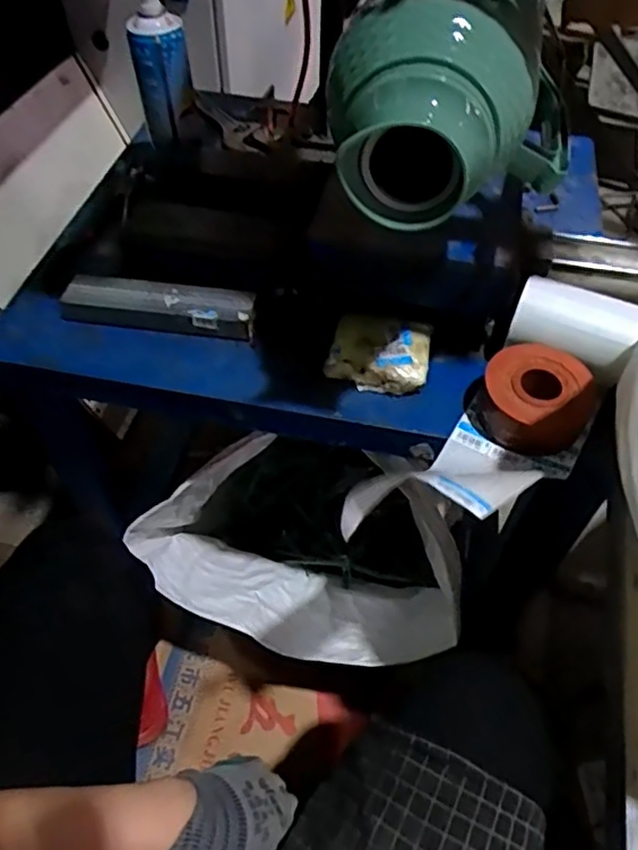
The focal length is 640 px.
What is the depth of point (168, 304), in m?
0.652
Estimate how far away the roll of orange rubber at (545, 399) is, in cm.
59.4
